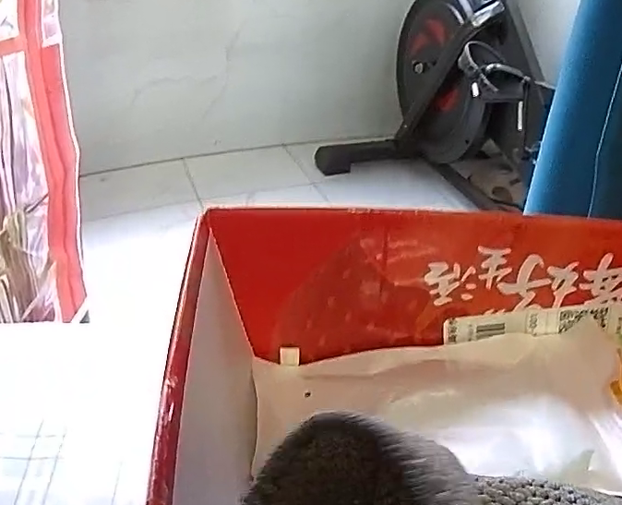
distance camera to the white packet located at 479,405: 255mm
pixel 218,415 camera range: 221mm
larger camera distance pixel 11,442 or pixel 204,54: pixel 204,54
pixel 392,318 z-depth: 294mm
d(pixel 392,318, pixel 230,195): 1507mm
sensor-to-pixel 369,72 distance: 2003mm
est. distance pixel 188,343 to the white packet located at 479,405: 116mm
